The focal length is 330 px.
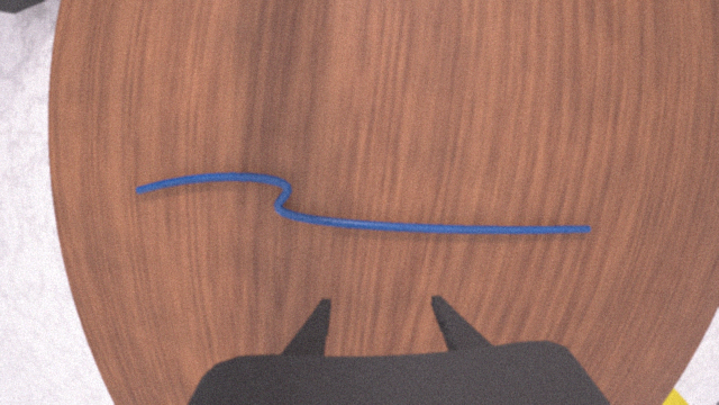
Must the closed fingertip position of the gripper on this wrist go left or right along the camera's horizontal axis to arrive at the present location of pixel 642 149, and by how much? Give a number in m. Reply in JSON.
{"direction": "right", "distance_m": 0.250}

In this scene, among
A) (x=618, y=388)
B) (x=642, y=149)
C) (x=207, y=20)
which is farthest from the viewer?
(x=618, y=388)

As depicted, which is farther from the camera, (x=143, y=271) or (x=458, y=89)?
(x=143, y=271)

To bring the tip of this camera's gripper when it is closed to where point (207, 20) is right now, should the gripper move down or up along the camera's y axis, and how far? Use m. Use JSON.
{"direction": "up", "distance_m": 0.179}

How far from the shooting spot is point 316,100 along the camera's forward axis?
21.3cm

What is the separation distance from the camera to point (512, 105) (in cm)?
21.3

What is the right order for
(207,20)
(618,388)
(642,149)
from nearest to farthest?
(207,20) < (642,149) < (618,388)

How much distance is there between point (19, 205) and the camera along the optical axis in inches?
36.13

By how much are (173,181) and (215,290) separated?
97mm

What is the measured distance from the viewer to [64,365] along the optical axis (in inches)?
45.95

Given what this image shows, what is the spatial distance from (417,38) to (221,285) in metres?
0.24

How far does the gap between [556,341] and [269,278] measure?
0.29 m

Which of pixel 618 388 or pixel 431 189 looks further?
pixel 618 388

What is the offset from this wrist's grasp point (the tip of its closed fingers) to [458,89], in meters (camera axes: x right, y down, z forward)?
(0.058, -0.126, 0.060)

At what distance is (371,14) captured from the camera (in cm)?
19.7

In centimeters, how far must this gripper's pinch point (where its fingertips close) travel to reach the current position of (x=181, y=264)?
18.6

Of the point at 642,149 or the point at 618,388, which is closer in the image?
the point at 642,149

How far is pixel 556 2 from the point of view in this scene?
0.624 feet

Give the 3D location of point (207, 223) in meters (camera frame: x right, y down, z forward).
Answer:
(-0.118, 0.016, 0.235)

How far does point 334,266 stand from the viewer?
24.5 cm

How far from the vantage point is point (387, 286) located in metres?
0.25

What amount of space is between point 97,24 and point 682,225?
622 millimetres

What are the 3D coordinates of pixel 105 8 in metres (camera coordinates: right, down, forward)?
(-0.218, -0.166, 0.185)

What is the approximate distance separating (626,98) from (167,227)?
40.6 cm

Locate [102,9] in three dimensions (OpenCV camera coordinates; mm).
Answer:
(-221, -166, 185)

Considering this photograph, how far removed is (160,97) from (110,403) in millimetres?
2025

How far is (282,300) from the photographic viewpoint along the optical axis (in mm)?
253
